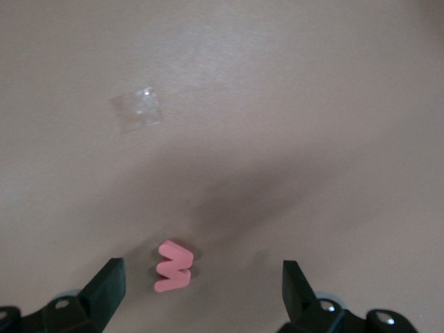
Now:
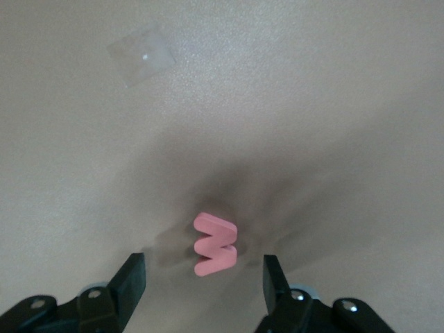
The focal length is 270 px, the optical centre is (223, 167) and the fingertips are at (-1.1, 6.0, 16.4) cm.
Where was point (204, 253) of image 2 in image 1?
[164, 274]
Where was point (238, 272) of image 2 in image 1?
[190, 291]
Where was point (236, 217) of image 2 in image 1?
[194, 247]
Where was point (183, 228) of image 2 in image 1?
[149, 251]
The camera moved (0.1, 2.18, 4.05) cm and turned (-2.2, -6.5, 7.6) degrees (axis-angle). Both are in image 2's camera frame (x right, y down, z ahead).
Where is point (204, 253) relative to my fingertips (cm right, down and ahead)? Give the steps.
In image 1: (164, 274)
Lens distortion: small
With the camera's turn undone = (164, 274) rotated by (2.2, 6.5, -7.6) degrees = (209, 265)
Parallax in y = 265 - 253 = 12 px
Pixels from centre = 265 - 167 = 98 px
Depth = (focal length · move down - pixels from centre · move ahead) / parallax = (270 · 2.18 - 98 · 4.05) / 12 = (588.6 - 396.9) / 12 = 191.7 / 12 = 16.0 cm
Right of the camera = (x - centre x) · depth / focal length = (204 - 223) · 16.0 / 270 = -1.1 cm
Down from the camera = (y - centre y) · depth / focal length = (253 - 167) · 16.0 / 270 = 5.1 cm
Offset = (right, down, depth) - fingertips = (-1.1, 5.1, 16.0) - (-1.1, 6.0, 16.4) = (0.0, -0.9, -0.4) cm
Would closing now pinch that exact spot? yes
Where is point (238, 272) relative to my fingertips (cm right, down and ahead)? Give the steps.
In image 1: (190, 291)
Lens distortion: small
With the camera's turn undone = (190, 291) rotated by (2.2, 6.5, -7.6) degrees = (237, 279)
Parallax in y = 279 - 272 = 7 px, too small to triangulate
Depth by eye ≈ 16.1 cm
Right of the camera = (x - centre x) · depth / focal length = (238 - 223) · 16.1 / 270 = 0.9 cm
Down from the camera = (y - centre y) · depth / focal length = (272 - 167) · 16.1 / 270 = 6.3 cm
Offset = (right, down, depth) - fingertips = (0.9, 6.3, 16.1) - (-1.1, 6.0, 16.4) = (2.0, 0.3, -0.3) cm
Would closing now pinch that exact spot? yes
